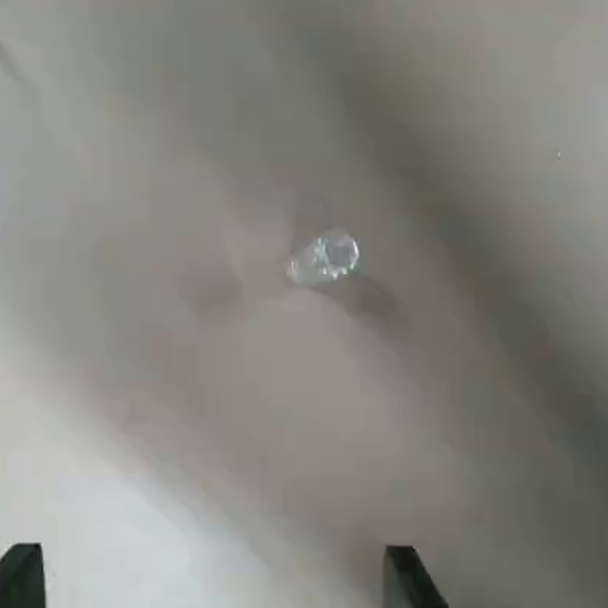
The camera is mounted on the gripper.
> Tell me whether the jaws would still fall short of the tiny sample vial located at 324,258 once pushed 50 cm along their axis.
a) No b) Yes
a)
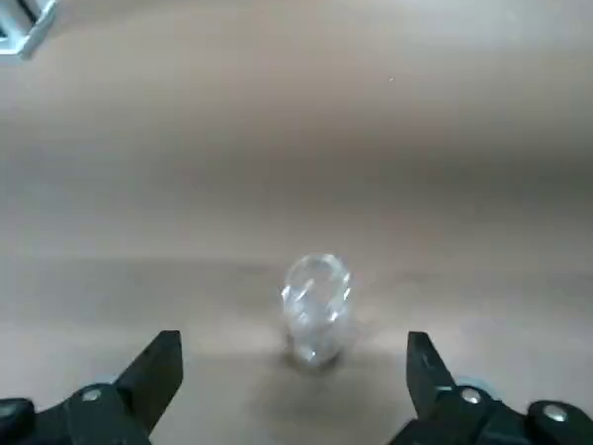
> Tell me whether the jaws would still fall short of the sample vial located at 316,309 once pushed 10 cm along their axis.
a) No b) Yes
a)
